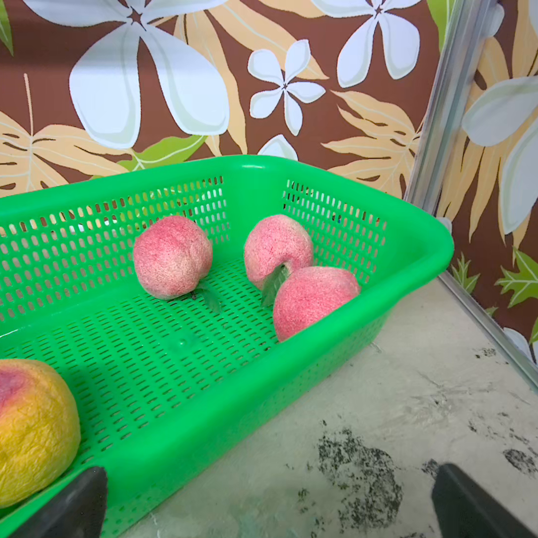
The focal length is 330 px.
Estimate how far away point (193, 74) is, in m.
0.398
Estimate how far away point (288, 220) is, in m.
0.313
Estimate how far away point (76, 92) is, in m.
0.394
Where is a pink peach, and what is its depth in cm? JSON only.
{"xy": [317, 290], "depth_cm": 23.3}
